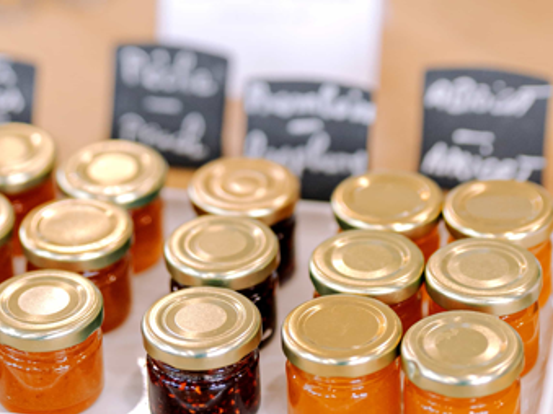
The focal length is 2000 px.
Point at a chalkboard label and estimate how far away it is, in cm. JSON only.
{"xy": [309, 129], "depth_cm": 86.7}
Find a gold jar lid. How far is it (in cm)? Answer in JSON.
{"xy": [462, 354], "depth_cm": 70.2}
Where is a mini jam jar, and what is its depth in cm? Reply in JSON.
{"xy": [203, 361], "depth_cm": 71.1}
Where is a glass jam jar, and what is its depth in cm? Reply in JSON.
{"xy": [462, 387], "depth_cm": 69.2}
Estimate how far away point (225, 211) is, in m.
0.799
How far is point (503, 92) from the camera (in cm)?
84.3
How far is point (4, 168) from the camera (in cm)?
83.1
